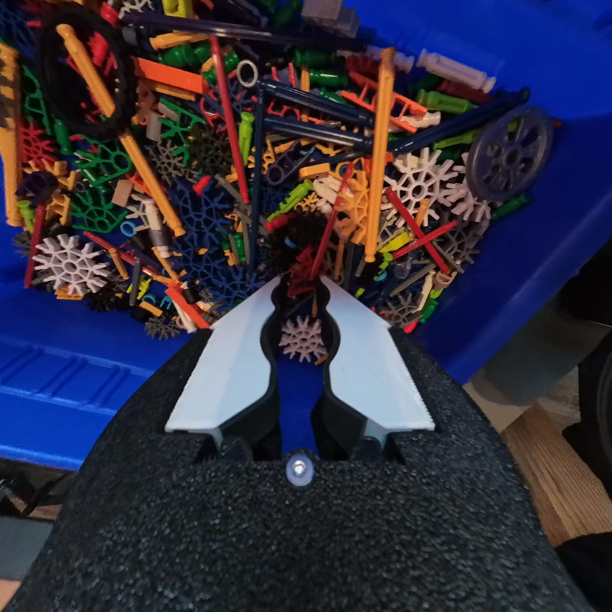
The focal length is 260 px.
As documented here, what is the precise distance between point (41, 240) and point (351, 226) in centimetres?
18.2

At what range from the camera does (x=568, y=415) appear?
1280 millimetres

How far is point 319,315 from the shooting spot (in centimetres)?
17.7

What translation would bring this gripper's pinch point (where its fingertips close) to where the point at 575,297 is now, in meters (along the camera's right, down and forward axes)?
(0.179, 0.010, 0.019)

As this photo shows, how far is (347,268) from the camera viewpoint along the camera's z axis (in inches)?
6.20

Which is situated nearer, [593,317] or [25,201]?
[25,201]

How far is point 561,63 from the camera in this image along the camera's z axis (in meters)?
0.09

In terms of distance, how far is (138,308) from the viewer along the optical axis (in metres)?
0.18

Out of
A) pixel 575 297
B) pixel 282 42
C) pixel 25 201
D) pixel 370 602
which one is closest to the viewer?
pixel 370 602

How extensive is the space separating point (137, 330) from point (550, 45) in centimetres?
23.4

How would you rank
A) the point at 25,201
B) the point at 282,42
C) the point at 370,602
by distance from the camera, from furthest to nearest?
the point at 25,201 > the point at 282,42 > the point at 370,602

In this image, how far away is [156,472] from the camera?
0.05 metres

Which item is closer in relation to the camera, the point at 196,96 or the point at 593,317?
the point at 196,96

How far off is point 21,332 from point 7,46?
137 mm

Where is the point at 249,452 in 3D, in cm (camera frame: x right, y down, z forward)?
(-1.3, 3.4, 5.9)

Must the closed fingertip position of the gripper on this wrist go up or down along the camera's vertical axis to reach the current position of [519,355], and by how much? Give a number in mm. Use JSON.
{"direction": "down", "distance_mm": 54}

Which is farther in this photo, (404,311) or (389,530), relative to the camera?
(404,311)

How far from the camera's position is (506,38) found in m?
0.09

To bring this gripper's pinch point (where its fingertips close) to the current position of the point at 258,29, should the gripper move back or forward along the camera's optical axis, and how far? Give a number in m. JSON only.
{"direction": "back", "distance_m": 0.051}

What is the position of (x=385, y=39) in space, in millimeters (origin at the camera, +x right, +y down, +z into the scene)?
(33, -109, 105)

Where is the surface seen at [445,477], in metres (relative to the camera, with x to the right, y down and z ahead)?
(0.029, 0.036, 0.054)

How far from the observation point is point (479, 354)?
0.454 feet

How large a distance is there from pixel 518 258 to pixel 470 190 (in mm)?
40

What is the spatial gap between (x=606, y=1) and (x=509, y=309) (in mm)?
101

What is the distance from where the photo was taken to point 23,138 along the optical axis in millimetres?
127

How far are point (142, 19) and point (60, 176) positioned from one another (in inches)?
3.58

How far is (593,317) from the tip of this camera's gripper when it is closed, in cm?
19.8
